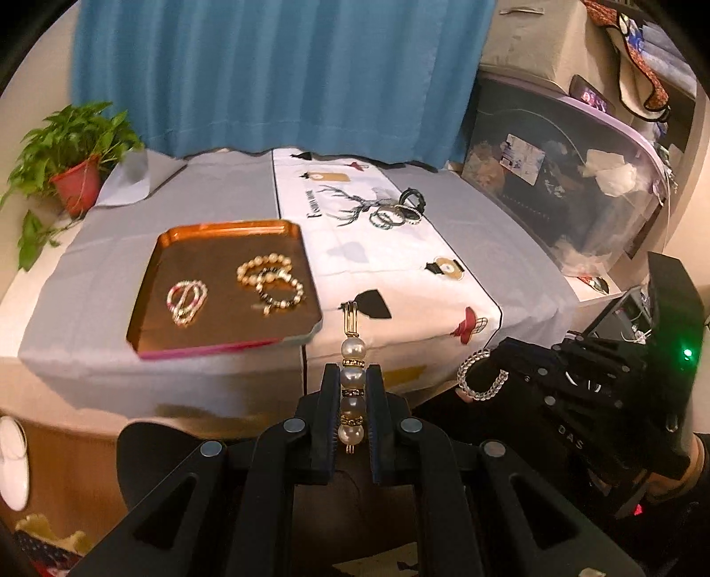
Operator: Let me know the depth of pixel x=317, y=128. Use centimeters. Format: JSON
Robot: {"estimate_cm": 66.9}
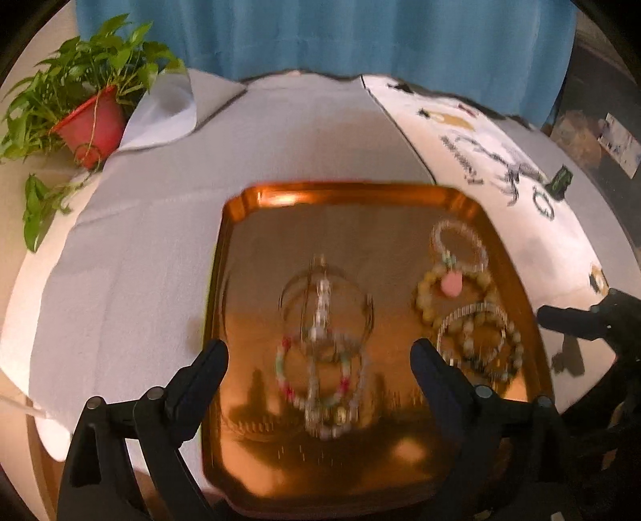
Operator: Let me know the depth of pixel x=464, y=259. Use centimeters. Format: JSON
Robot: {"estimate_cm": 19.4}
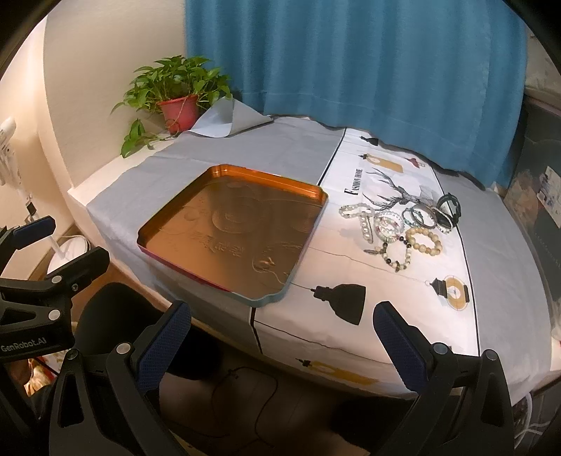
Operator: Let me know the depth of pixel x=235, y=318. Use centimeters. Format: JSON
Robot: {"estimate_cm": 26.7}
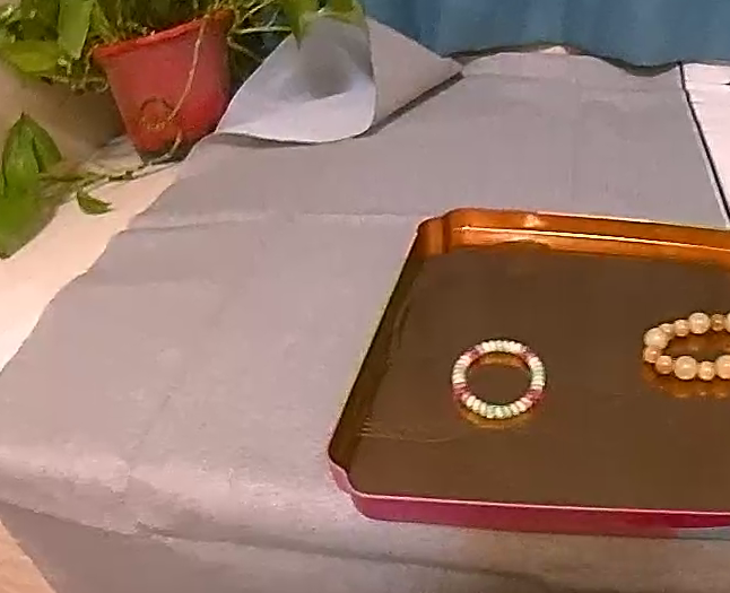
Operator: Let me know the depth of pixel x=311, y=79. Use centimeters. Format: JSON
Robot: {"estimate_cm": 75.2}
